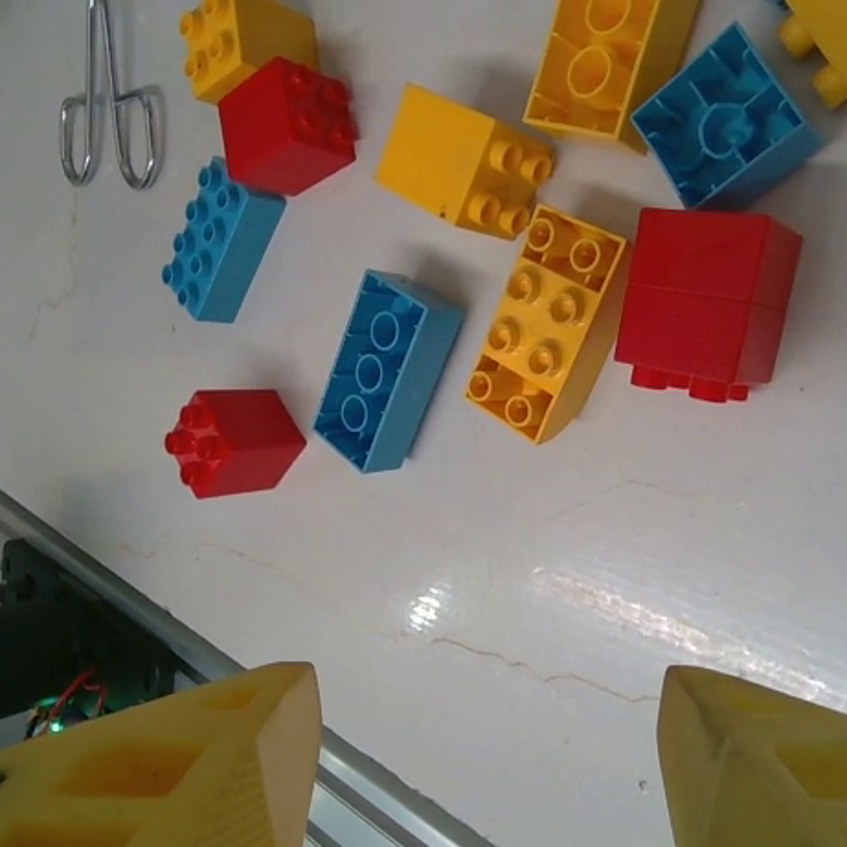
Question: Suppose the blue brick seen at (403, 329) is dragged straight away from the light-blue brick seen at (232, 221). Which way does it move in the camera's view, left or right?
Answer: right

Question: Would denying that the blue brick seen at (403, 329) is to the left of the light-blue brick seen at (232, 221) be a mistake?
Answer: no

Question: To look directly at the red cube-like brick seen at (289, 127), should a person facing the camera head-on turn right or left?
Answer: right

